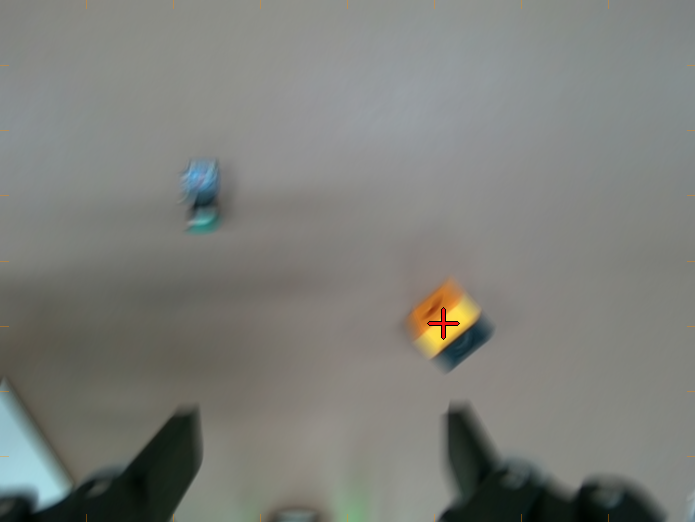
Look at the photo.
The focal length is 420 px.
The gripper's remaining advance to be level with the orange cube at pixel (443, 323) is 0.351 m.
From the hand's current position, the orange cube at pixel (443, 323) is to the right.
